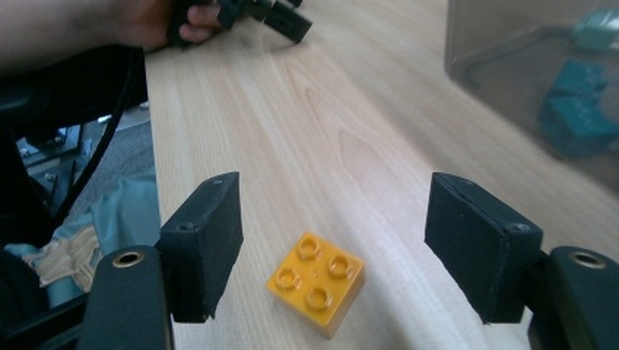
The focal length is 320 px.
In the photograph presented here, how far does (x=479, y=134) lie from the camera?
196 mm

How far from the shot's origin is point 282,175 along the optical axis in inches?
7.87

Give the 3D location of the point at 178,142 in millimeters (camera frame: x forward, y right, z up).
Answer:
(238, -97, 25)

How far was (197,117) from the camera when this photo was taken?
254 mm

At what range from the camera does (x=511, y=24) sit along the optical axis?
16.3 centimetres

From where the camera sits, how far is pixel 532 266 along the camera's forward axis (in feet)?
0.225

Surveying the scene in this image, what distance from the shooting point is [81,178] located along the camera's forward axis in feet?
1.243

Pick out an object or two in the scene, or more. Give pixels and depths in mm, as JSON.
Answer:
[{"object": "orange brick", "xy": [316, 282], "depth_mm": 133}]

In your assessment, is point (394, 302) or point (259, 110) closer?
point (394, 302)

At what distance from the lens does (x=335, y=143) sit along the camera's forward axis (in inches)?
8.30

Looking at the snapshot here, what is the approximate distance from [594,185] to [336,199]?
13.2 cm

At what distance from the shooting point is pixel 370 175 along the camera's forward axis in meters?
0.189

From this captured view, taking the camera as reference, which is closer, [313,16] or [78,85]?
[313,16]

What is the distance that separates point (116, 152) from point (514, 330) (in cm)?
143.0

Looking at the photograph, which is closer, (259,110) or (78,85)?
(259,110)

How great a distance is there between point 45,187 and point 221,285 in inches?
56.35

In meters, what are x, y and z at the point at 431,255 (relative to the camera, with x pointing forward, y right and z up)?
(0.152, 0.059, -0.039)

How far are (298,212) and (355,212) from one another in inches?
1.26
